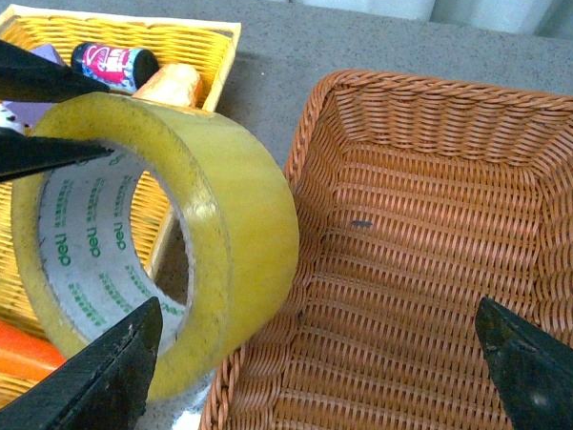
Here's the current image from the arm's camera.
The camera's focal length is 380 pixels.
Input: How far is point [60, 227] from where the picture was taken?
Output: 15.9 centimetres
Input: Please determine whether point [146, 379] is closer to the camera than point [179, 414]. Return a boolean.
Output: True
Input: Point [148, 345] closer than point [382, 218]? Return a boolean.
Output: True
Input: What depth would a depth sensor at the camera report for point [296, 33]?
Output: 44.4 centimetres
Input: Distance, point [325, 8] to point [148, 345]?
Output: 47.0 centimetres
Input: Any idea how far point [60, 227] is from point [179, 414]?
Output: 19.4 centimetres
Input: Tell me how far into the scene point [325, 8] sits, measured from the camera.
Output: 45.8 centimetres
